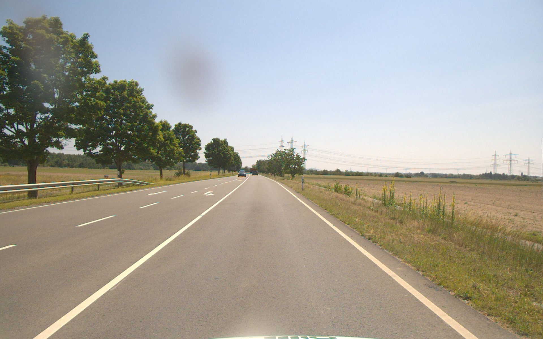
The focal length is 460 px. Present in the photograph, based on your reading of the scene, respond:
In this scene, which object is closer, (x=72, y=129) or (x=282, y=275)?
(x=282, y=275)

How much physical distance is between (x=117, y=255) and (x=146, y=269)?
4.71 ft

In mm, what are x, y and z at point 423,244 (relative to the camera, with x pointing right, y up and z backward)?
(2982, -1494, -9204)

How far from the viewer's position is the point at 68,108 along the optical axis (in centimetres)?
2478

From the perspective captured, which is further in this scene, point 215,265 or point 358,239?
point 358,239

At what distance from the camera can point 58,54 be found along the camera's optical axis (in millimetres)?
23672

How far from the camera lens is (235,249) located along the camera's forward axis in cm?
868

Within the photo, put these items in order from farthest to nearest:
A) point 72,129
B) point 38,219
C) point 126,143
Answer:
1. point 126,143
2. point 72,129
3. point 38,219

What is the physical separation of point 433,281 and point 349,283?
1194 mm

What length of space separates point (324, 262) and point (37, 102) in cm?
2110

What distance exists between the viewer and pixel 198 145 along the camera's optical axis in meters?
72.4

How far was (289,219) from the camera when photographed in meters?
14.0

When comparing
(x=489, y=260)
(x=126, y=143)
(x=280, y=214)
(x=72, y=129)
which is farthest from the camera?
(x=126, y=143)

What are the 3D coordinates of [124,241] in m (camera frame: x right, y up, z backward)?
(-3.20, -1.50, -9.62)

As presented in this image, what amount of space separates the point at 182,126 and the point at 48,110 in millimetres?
48630

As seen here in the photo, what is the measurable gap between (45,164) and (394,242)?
22.6m

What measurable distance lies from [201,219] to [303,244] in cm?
542

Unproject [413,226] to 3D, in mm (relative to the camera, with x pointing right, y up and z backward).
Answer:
(3779, -1569, -12534)

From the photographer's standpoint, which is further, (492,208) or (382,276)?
(492,208)

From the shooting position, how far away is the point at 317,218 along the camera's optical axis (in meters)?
14.7

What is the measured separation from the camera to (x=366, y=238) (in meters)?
10.2

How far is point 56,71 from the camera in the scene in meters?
24.0

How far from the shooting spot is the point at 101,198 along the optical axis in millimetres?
23551
